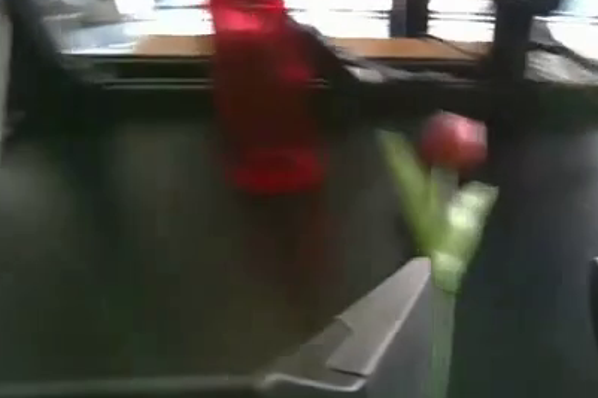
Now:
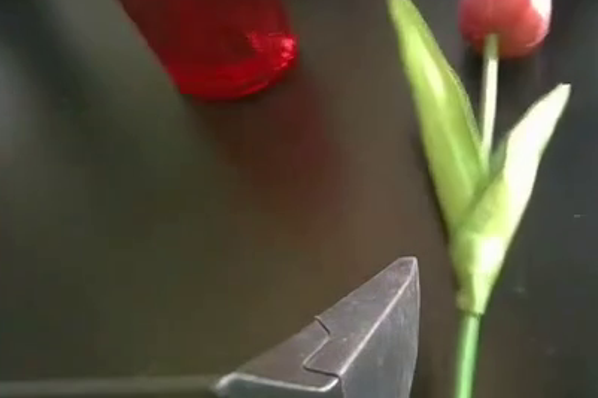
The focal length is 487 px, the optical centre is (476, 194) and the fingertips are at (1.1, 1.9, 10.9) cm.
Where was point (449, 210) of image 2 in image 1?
[424, 242]
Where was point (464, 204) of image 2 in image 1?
[438, 238]
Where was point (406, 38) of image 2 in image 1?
[392, 154]
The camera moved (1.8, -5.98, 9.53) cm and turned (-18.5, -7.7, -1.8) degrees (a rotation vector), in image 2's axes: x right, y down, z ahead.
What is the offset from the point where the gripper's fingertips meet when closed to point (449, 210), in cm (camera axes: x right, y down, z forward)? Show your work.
Match in image 1: (424, 242)
Lens distortion: small
Without the rotation = (424, 242) rotated by (18.5, 7.7, 1.8) degrees = (491, 82)
Disparity in y = 82 - 210 = -128 px
Pixels from centre = 82 - 194 = -112 px
Depth = (focal length · move down - pixels from centre · move ahead) / disparity = (487 · (-5.98) - (-112) · 9.53) / (-128) = (-2912.26 - (-1067.36)) / (-128) = -1844.9 / (-128) = 14.4 cm
Right of the camera = (x - centre x) · depth / focal length = (449 - 476) · 14.4 / 487 = -0.8 cm
Down from the camera = (y - centre y) · depth / focal length = (210 - 194) · 14.4 / 487 = 0.5 cm
Offset = (right, down, depth) - fingertips = (-0.8, 0.5, 14.4) - (1.1, 1.9, 10.9) = (-1.9, -1.4, 3.5) cm
If I closed now, would that point be between the fingertips? no
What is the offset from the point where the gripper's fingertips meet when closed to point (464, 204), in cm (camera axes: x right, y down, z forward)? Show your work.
Match in image 1: (438, 238)
Lens distortion: small
Without the rotation = (438, 238) rotated by (18.5, 7.7, 1.8) degrees = (505, 78)
Disparity in y = 78 - 204 = -126 px
Pixels from centre = 78 - 194 = -116 px
Depth = (focal length · move down - pixels from centre · move ahead) / disparity = (487 · (-5.98) - (-116) · 9.53) / (-126) = (-2912.26 - (-1105.48)) / (-126) = -1806.78 / (-126) = 14.3 cm
Right of the camera = (x - centre x) · depth / focal length = (464 - 476) · 14.3 / 487 = -0.4 cm
Down from the camera = (y - centre y) · depth / focal length = (204 - 194) · 14.3 / 487 = 0.3 cm
Offset = (right, down, depth) - fingertips = (-0.4, 0.3, 14.3) - (1.1, 1.9, 10.9) = (-1.5, -1.6, 3.4) cm
If I closed now, would that point be between the fingertips? no
